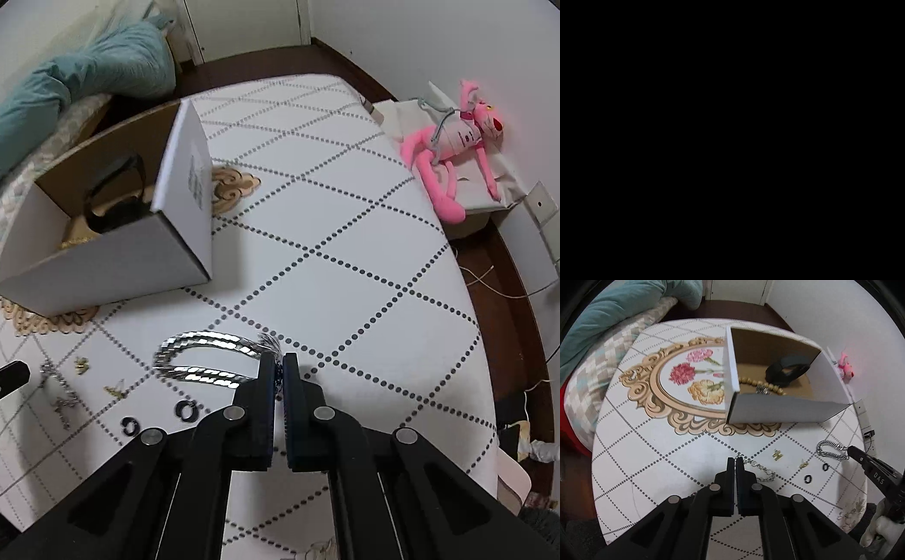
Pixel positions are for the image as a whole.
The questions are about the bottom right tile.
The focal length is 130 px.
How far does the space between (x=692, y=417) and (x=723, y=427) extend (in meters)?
0.043

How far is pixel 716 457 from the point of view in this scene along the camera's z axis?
0.155m

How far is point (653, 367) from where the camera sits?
0.614 ft

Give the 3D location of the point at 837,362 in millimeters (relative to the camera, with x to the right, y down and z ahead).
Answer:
(664, -411, 577)

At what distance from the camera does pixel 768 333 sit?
15.7cm

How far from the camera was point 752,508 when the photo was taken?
6.5 cm

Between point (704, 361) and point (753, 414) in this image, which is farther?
point (704, 361)

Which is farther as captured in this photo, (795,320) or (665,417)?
(795,320)

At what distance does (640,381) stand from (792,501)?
0.254 meters

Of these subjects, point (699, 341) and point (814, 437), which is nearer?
point (814, 437)

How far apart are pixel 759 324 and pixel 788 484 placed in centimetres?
39.5

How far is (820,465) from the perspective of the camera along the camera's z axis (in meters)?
0.172

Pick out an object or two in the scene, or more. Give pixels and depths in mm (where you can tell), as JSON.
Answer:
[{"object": "thin silver chain", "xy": [762, 469]}, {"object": "open white cardboard box", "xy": [775, 411], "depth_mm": 146}, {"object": "black watch", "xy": [787, 372]}, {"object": "gold bead bracelet", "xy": [770, 386]}, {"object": "round table", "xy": [646, 452], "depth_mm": 141}, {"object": "teal blanket", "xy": [614, 312]}]

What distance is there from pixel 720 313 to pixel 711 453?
1.637 meters

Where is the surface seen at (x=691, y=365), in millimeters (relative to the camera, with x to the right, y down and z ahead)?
(-71, -103, 198)

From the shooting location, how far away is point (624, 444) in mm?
137

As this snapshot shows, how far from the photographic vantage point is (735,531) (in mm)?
125

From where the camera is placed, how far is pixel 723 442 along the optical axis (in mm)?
163
